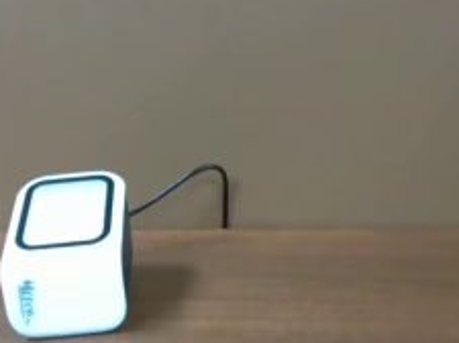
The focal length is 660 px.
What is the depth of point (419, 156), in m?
0.588
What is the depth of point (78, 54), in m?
0.598
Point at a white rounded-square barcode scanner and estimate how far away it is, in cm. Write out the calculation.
Pixel: (68, 250)
Opposite edges: (0, 260), (130, 249)
Size in pixels = √((130 − 0)² + (260 − 249)²) = 130 px
Actual size ≈ 9.4 cm
Depth = focal length × actual size ÷ size in pixels = 660 × 9.4 ÷ 130 = 47.7 cm
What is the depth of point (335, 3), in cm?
53.9
